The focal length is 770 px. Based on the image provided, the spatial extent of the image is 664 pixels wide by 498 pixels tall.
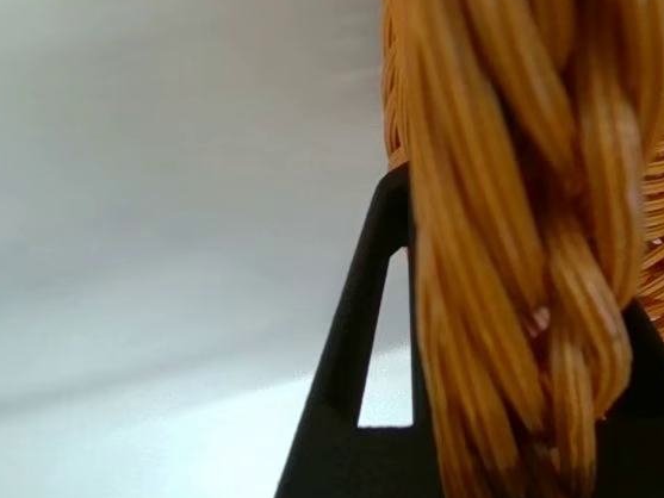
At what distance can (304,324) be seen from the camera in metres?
0.209

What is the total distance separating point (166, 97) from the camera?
15.3 cm

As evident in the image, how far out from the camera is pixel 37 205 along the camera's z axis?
16.1 cm

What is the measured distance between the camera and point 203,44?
14.8cm

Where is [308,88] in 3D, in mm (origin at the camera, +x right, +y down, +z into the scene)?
(-5, -33, 161)

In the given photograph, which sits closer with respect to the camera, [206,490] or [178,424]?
[178,424]

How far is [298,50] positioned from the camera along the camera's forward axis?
15.4 centimetres

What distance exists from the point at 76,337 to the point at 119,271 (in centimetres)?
2.2

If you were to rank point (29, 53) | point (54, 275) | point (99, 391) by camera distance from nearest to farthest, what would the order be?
point (29, 53) → point (54, 275) → point (99, 391)

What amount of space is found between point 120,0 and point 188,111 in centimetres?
2.6

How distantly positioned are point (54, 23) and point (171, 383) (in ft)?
0.340

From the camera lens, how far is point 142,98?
15.1 cm

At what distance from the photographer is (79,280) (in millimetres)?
177

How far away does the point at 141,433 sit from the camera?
219mm

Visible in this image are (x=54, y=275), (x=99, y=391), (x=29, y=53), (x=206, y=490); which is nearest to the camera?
(x=29, y=53)

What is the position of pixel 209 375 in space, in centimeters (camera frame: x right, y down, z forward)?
(-3.2, 3.4, 21.2)

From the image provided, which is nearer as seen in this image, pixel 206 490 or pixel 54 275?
pixel 54 275

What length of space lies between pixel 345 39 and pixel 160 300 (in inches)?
3.02

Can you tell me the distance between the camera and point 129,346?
0.195 metres

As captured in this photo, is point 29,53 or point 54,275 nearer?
point 29,53

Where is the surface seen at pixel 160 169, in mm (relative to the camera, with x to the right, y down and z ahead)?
(-35, -17, 164)

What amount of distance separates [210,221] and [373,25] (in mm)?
57

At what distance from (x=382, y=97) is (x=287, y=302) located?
2.45 inches
